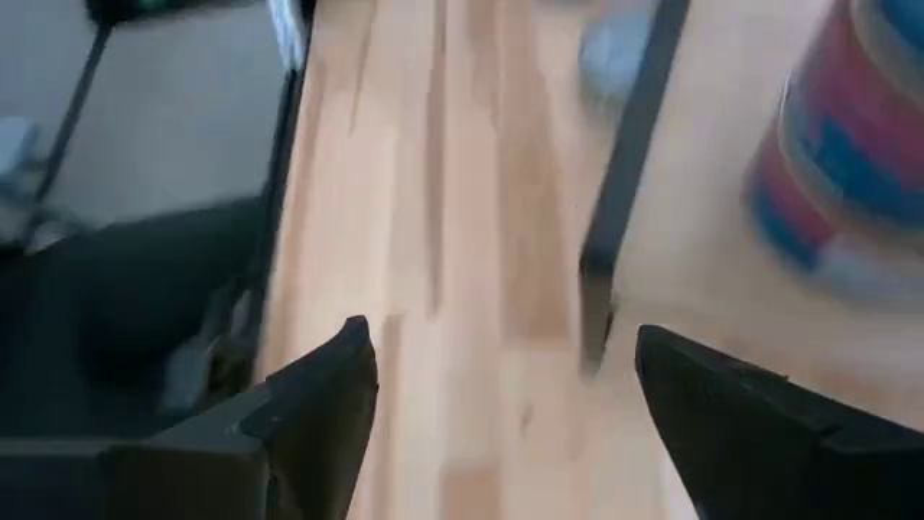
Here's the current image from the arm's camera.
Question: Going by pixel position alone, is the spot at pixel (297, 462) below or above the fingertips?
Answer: Below

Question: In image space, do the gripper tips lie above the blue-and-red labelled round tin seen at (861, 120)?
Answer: No

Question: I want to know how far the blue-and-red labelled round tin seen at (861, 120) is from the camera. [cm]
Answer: 11.3 cm

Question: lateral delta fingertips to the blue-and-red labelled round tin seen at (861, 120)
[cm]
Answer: Right by 8.6 cm

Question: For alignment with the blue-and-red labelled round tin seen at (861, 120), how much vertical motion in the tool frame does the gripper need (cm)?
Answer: Up by 4.8 cm

